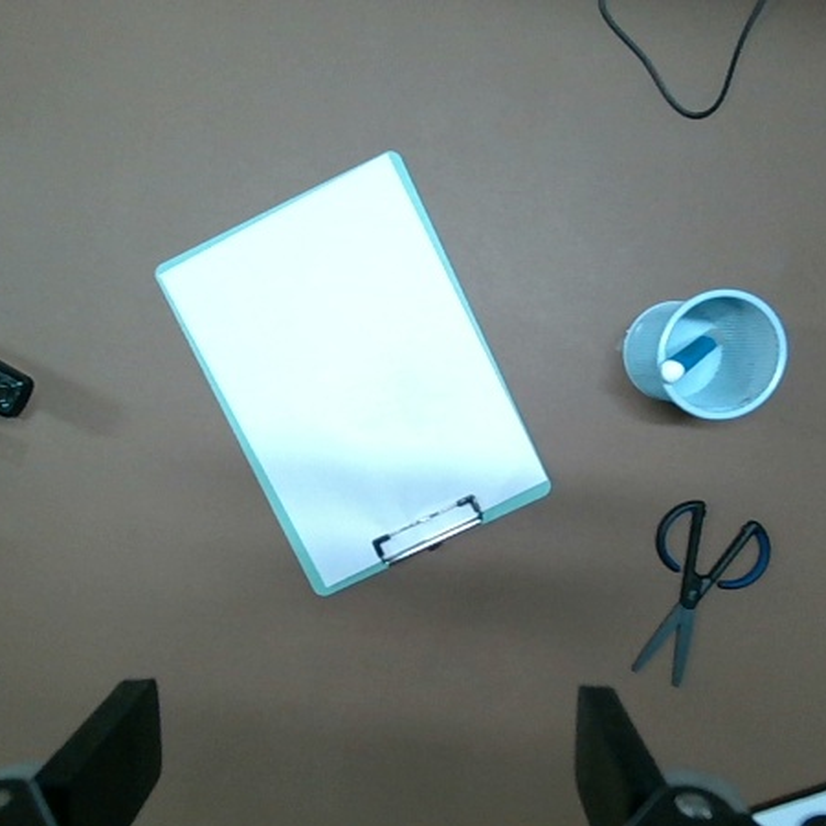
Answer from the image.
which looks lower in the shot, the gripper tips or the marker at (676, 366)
the gripper tips
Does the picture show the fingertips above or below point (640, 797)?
above
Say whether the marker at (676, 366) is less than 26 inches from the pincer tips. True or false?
true
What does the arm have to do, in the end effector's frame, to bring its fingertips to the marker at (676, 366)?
right by 7.2 inches / up by 3.0 inches / forward by 12.5 inches
